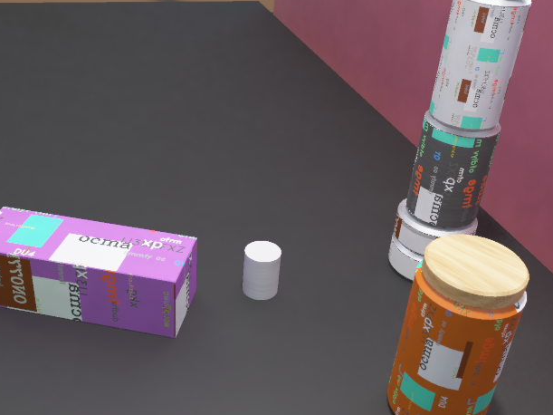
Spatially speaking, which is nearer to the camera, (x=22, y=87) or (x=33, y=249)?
(x=33, y=249)

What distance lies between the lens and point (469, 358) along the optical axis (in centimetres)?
48.1

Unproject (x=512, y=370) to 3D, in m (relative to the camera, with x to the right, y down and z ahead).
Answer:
(0.218, 0.150, 0.610)

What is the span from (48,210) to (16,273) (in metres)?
0.186

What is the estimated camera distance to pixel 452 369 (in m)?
0.489

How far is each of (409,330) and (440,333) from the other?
0.034 m

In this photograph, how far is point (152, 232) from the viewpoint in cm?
63.7

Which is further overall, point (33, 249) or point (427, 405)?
point (33, 249)

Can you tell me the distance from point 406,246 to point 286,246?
137 millimetres

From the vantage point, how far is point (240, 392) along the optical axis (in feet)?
1.839

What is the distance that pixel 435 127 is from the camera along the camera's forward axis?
633 mm

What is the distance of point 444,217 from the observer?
0.667 meters

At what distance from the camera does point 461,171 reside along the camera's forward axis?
2.096ft

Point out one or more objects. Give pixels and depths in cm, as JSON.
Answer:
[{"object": "jar", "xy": [456, 331], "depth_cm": 47.1}, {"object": "box", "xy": [83, 270], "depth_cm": 58.6}, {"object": "can", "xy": [450, 174], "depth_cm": 64.2}]

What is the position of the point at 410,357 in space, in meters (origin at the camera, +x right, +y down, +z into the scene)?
(0.104, 0.116, 0.512)

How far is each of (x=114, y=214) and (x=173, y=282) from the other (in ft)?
0.773

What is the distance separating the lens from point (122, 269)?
0.584 metres

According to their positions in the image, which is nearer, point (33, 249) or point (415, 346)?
point (415, 346)
